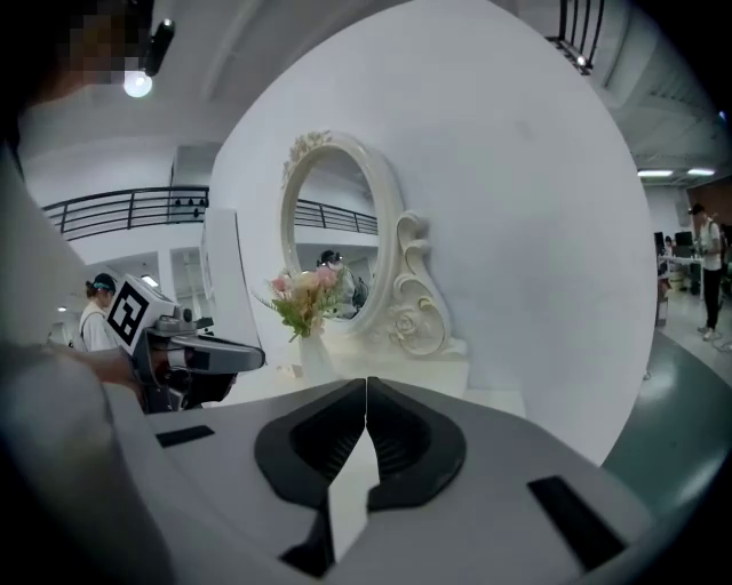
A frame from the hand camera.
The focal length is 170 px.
real distance the point at (313, 242) to the point at (508, 370):
0.685m
farther from camera (the point at (442, 187) vs the point at (313, 242)):
the point at (313, 242)
the point at (508, 370) depth (from camera):
0.291m
the point at (442, 187) to the point at (411, 235) straight line:
0.125m
the point at (289, 232) depth value:
0.661m
camera-to-point at (516, 339) distance:
0.278m
viewer distance to the point at (375, 409):
0.095m
the point at (411, 235) distance to camera:
0.351m
